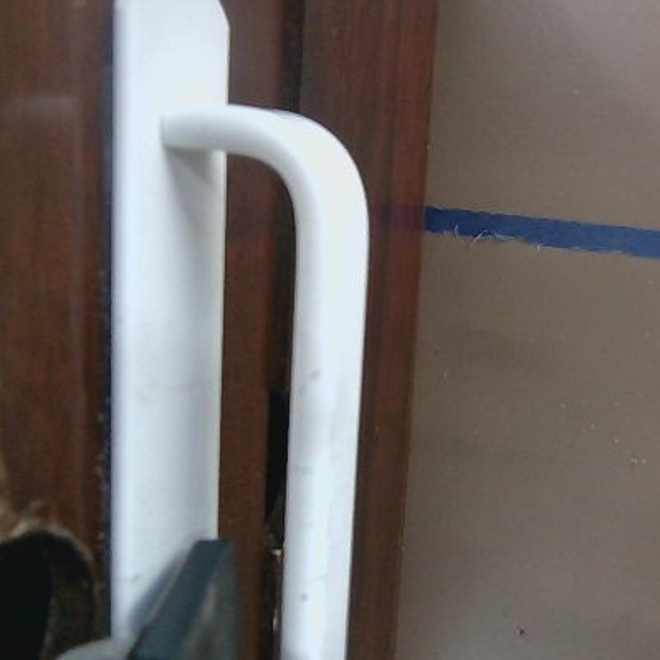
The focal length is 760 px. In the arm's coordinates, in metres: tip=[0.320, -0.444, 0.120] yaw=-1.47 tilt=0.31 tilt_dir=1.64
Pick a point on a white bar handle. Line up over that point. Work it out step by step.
White bar handle: at (321, 368)
Spot straight below the gripper: (549, 402)
Offset right in the picture ~ -0.012 m
Offset up in the picture ~ 0.047 m
Picture right, in the arm's axes = (cos(yaw), sin(yaw)) = (cos(-1.47), sin(-1.47)) = (0.101, -0.995)
Picture up, in the arm's axes = (-sin(yaw), cos(yaw)) = (0.995, 0.101)
Move = offset right * picture right + offset up * picture up = -0.012 * (0.101, -0.995) + 0.047 * (0.995, 0.101) = (0.046, 0.017) m
Target = tip + move = (0.320, -0.444) + (0.046, 0.017) = (0.366, -0.427) m
Distance to move = sqrt(0.046**2 + 0.017**2) = 0.049 m
Lined up before the move (within 0.02 m)? 0.049 >= 0.02, so no
